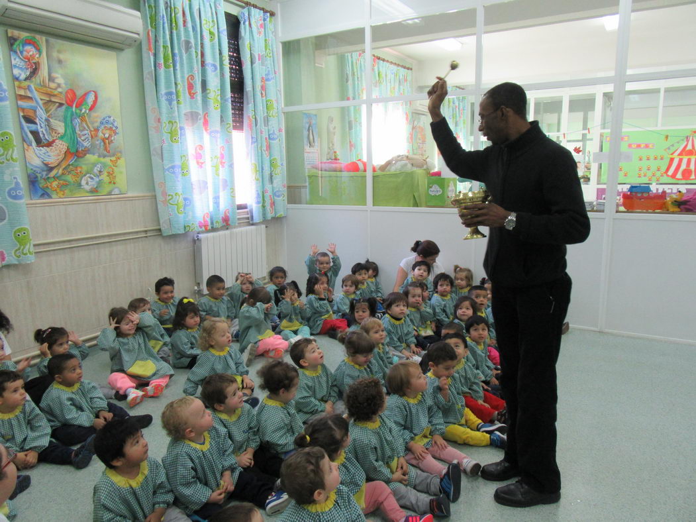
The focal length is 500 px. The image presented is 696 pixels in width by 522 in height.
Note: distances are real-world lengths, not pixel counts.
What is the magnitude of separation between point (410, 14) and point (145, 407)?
3.94 meters

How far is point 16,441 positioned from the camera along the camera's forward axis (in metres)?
2.21

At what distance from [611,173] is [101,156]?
12.9ft

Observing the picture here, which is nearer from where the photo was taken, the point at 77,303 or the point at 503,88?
the point at 503,88

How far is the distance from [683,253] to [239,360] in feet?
10.7

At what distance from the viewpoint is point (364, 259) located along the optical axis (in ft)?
16.8

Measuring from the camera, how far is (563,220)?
1.58 metres

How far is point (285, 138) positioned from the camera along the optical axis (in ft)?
18.0

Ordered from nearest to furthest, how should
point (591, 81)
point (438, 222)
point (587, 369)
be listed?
point (587, 369) → point (591, 81) → point (438, 222)

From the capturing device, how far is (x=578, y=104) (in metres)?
3.95

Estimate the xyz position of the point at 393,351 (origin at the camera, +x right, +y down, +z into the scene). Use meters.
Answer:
(0.30, 0.60, 3.29)

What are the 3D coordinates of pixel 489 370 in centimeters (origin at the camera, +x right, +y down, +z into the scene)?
(84, 65, 296)

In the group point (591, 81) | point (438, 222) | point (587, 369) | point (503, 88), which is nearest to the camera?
point (503, 88)

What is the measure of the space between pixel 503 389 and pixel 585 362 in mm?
1701

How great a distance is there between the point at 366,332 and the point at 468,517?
1163 millimetres

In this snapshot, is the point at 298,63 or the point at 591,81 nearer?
the point at 591,81

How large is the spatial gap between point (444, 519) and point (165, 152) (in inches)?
136

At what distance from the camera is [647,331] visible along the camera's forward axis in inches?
152

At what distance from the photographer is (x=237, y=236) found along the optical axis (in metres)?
4.87

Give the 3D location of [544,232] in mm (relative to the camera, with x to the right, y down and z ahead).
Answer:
(626, -90, 1584)

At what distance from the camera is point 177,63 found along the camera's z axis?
413cm

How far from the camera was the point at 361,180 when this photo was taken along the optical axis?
5078 millimetres
